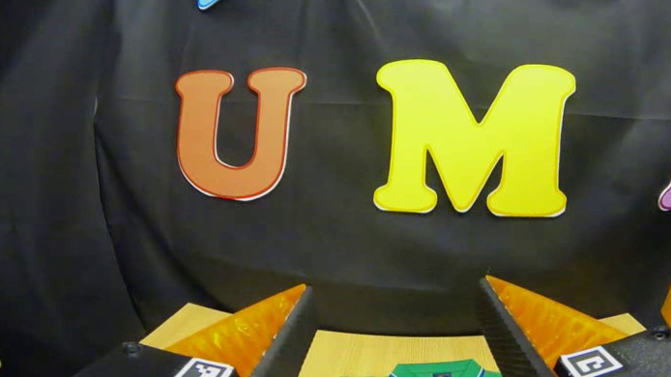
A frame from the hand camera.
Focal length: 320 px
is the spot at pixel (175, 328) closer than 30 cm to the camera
no
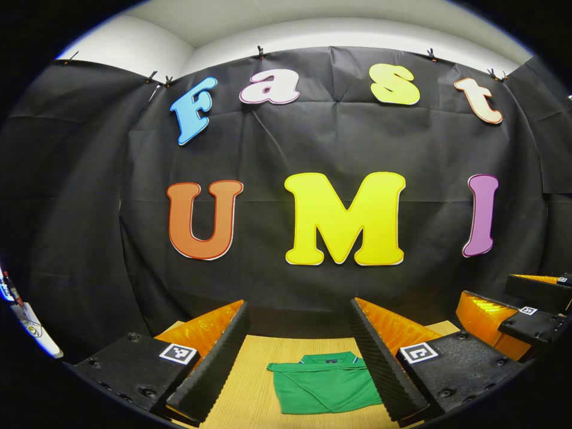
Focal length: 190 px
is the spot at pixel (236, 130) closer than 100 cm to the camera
yes
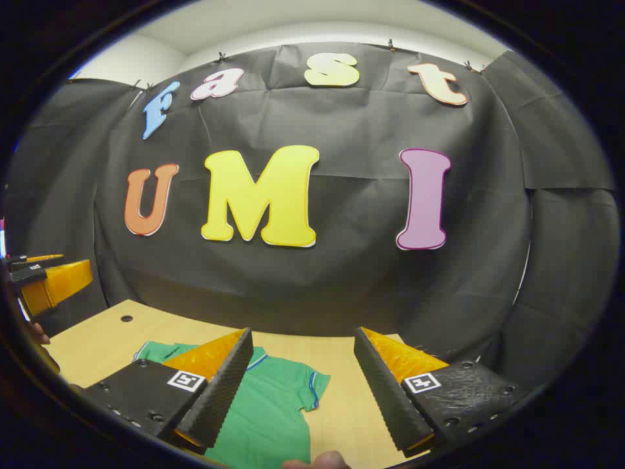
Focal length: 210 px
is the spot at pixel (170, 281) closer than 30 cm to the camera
no
